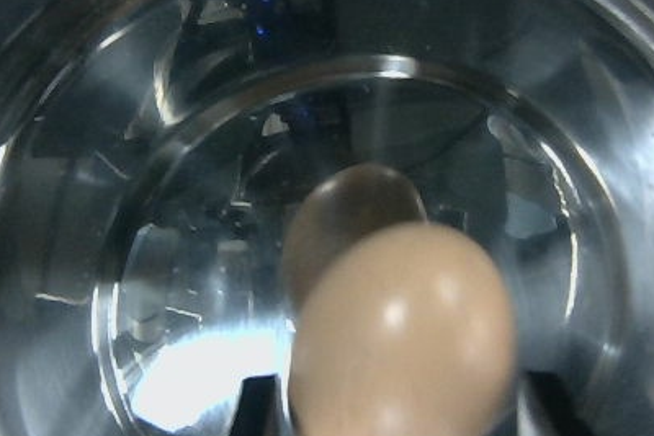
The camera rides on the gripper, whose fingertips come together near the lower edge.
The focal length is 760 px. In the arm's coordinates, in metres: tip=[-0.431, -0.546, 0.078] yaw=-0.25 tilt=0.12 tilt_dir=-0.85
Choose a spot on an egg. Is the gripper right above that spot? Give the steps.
Egg: at (403, 358)
Spot straight below the gripper: (397, 420)
Offset right in the picture ≈ -0.003 m
Offset up in the picture ≈ 0.024 m
Picture right, in the arm's axes = (cos(yaw), sin(yaw)) = (cos(-0.25), sin(-0.25)) = (0.969, -0.247)
Picture up, in the arm's axes = (-sin(yaw), cos(yaw)) = (0.247, 0.969)
Move = offset right * picture right + offset up * picture up = -0.003 * (0.969, -0.247) + 0.024 * (0.247, 0.969) = (0.003, 0.024) m
Target = tip + move = (-0.431, -0.546) + (0.003, 0.024) = (-0.428, -0.522) m
Length of the move = sqrt(0.003^2 + 0.024^2) = 0.024 m
Lined up (within 0.02 m)? 0.024 >= 0.02, so no
